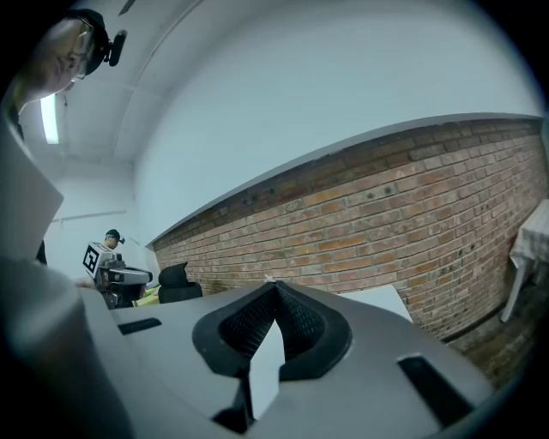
The photo places pixel (184, 123) at a depth of 792 millimeters.
From where the picture was taken, pixel (377, 121) is about 327 millimeters away.
Seen from the camera, pixel (380, 237) lies further off than pixel (365, 137) by about 91 millimeters.
By my estimate, pixel (190, 266) is 1201 millimeters from the camera.
Pixel (212, 278) is at a depth of 1046 millimeters.
